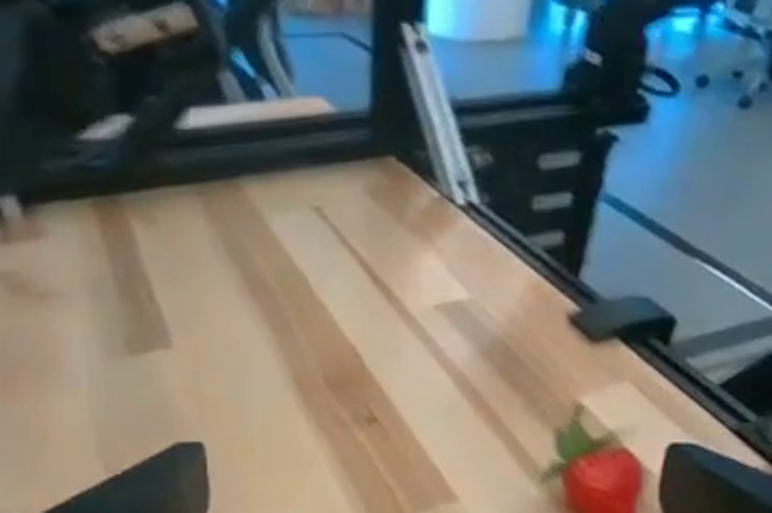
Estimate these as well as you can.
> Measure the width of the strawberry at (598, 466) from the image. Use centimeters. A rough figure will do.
Maybe 4 cm.
